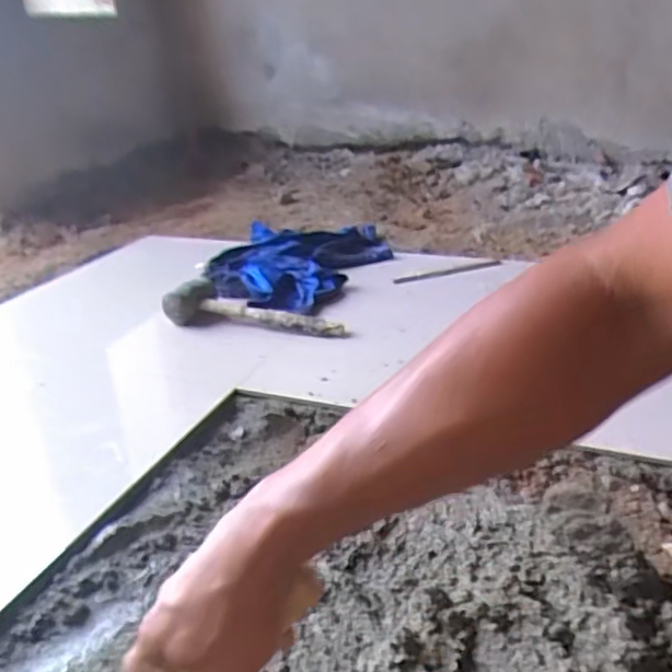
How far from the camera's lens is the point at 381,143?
230.6cm

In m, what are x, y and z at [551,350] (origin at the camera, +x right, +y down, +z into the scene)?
(0.093, 0.006, 0.280)

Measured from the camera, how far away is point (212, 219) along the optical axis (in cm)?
174.3

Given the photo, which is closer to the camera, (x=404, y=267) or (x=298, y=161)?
(x=404, y=267)

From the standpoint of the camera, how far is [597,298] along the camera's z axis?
0.272 meters

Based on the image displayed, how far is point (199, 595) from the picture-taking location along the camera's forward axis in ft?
1.040

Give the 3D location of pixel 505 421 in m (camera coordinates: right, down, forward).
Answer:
(0.076, 0.039, 0.289)

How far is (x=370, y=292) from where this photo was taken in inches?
45.98

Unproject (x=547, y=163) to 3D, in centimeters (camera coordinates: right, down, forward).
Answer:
(63.5, -51.7, 192.9)

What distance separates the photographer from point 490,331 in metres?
0.287

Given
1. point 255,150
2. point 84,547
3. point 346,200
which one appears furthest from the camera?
point 255,150

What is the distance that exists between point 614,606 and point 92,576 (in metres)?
0.450

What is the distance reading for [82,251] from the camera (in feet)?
5.235

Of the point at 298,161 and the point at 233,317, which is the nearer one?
the point at 233,317

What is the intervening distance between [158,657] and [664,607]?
38.3cm

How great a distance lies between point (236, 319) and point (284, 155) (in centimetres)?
148.5

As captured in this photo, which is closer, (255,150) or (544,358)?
(544,358)

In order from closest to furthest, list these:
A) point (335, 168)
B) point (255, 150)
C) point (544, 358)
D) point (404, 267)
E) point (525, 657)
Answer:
1. point (544, 358)
2. point (525, 657)
3. point (404, 267)
4. point (335, 168)
5. point (255, 150)

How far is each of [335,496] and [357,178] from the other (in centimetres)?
175.5

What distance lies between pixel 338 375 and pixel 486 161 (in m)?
1.347

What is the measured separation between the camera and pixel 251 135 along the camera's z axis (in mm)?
2426

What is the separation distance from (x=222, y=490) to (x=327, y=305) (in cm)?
47.1

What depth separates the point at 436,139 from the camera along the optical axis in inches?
86.15
